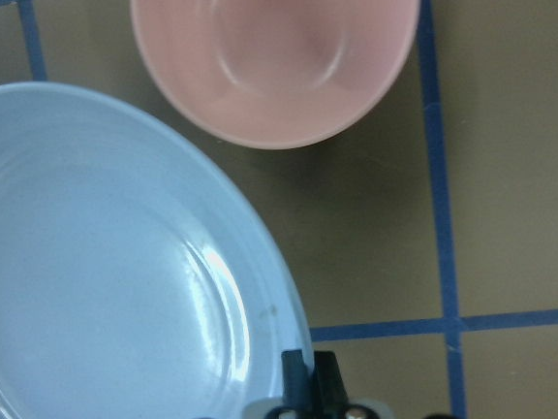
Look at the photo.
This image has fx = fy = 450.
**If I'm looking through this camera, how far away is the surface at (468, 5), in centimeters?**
Roughly 25.2 cm from the viewpoint.

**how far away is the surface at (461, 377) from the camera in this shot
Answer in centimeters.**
I'd say 28.2 cm.

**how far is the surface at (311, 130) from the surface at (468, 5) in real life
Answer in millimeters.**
roughly 121 mm

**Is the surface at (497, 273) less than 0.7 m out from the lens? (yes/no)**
Yes.

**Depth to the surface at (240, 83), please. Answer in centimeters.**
It's roughly 26.4 cm from the lens.

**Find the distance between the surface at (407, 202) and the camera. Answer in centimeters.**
27.1 cm from the camera.

